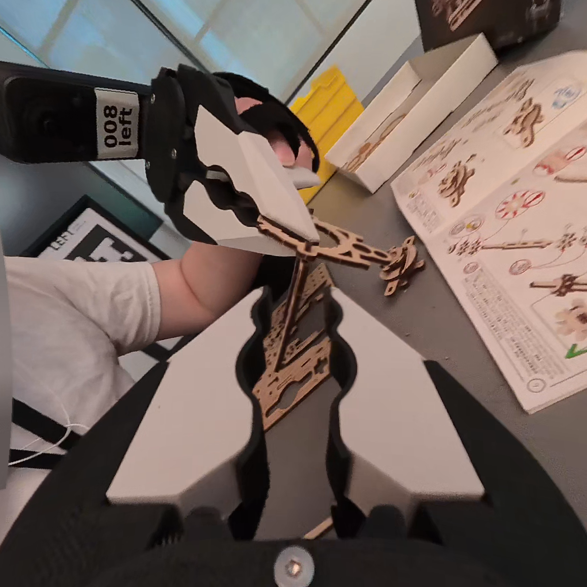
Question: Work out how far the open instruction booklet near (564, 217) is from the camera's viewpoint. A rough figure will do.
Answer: 18 centimeters

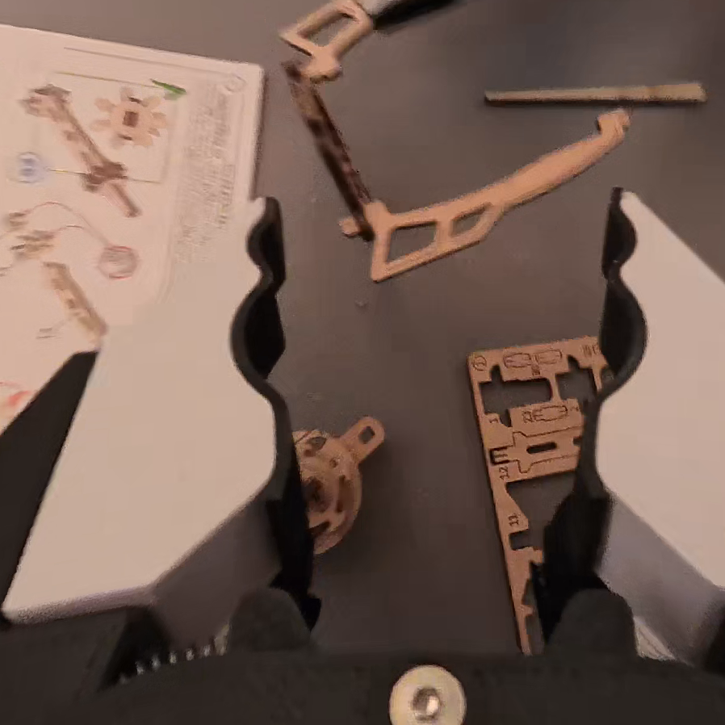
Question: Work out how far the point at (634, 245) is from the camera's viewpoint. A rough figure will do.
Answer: 10 centimeters

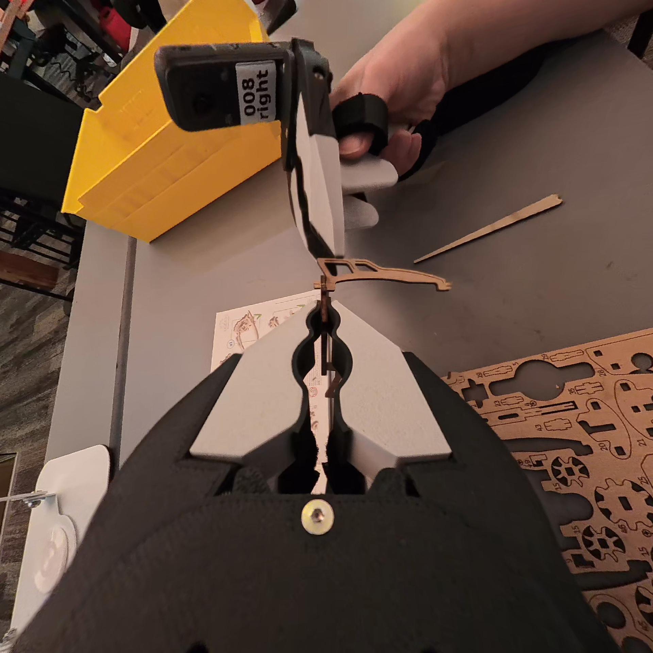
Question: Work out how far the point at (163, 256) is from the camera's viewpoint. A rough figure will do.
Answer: 41 centimeters

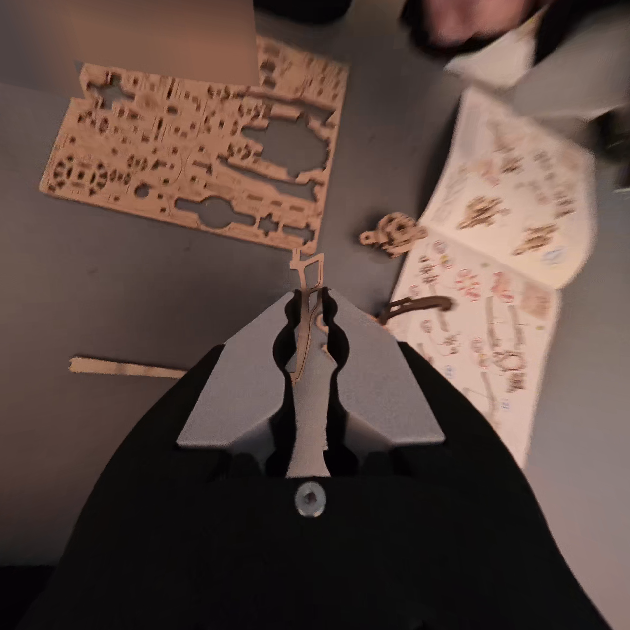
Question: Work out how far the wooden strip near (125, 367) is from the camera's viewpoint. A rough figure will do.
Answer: 16 centimeters

